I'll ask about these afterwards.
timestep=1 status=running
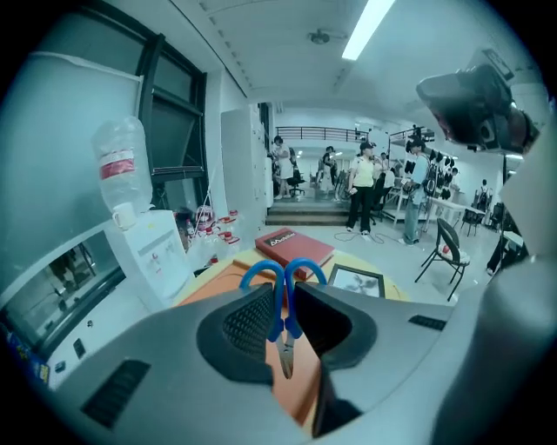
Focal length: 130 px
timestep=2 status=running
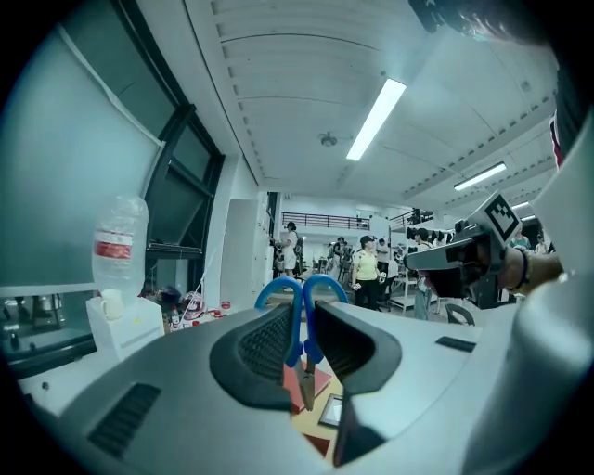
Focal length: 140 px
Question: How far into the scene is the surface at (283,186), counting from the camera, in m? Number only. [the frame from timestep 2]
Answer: 3.05

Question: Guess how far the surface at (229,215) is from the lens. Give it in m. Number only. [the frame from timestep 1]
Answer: 1.62

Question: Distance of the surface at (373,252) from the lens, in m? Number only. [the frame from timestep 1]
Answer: 1.58

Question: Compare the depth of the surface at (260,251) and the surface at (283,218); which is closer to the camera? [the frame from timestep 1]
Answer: surface at (260,251)

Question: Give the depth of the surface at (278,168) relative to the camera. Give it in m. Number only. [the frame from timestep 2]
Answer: 2.67

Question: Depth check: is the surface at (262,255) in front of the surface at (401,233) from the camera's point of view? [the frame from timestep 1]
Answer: yes

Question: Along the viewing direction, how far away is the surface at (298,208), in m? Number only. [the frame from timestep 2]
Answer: 4.55

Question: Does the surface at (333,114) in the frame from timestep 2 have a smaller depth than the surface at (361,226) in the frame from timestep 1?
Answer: yes

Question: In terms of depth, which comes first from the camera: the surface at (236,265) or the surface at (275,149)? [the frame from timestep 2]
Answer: surface at (236,265)

